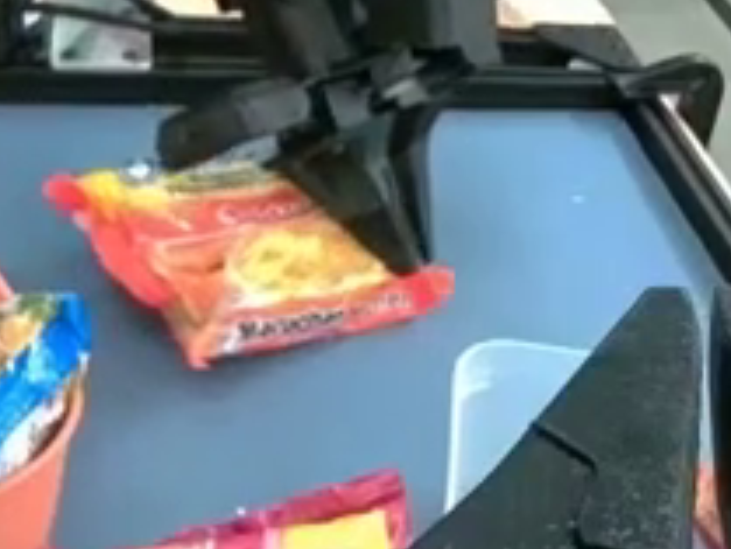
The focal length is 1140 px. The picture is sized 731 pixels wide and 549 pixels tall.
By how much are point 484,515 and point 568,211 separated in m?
0.55

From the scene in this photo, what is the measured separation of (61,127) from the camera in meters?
0.63

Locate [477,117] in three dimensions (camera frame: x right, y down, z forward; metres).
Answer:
(0.067, -0.093, 0.675)

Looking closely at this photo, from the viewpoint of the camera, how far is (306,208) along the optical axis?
539mm

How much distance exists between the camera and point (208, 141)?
45.0cm

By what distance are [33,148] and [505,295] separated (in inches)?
9.75

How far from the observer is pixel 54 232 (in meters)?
0.56

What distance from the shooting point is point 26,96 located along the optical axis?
0.64 metres

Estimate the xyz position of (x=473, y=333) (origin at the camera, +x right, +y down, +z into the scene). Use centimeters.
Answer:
(5.0, 2.6, 52.5)

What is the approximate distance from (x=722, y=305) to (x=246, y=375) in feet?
1.34

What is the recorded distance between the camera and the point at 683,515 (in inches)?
2.59

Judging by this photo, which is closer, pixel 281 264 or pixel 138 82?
pixel 281 264

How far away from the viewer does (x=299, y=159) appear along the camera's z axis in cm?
51.0

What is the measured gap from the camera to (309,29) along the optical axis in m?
0.48

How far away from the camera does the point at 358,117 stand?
1.607 ft

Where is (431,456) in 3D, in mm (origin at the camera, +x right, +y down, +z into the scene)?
(28, 71, 467)

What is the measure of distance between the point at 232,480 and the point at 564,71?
0.36 metres

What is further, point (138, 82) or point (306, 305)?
point (138, 82)

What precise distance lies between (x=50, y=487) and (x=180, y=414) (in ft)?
0.33

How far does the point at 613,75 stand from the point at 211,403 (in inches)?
13.50

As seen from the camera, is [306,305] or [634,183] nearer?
[306,305]
